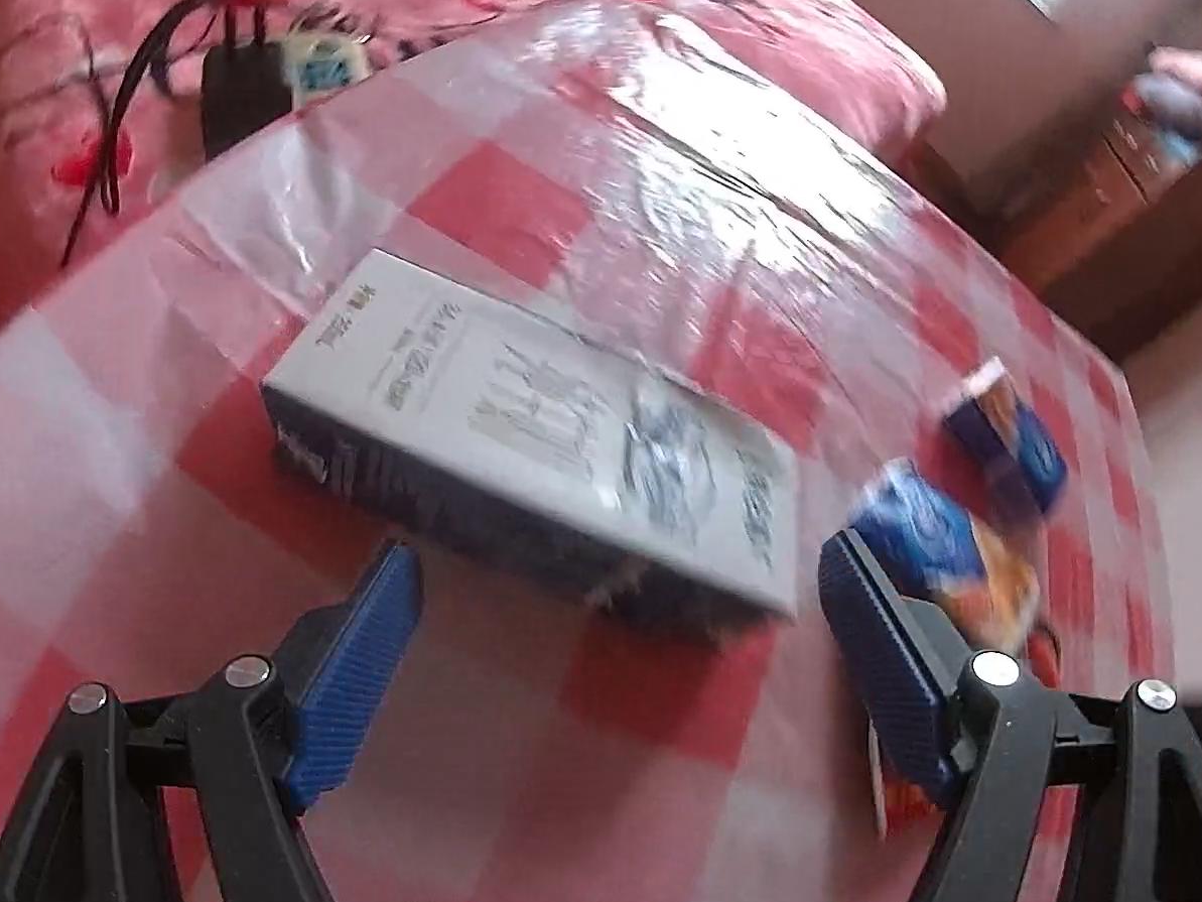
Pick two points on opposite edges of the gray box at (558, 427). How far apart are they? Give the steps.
True span ≈ 6.0 cm
Endpoints: (499, 565), (594, 344)
Span in the image = sqrt((594 - 499)^2 + (565 - 344)^2) = 241 px
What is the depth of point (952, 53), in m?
1.941
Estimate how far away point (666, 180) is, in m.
0.268
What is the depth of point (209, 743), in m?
0.055
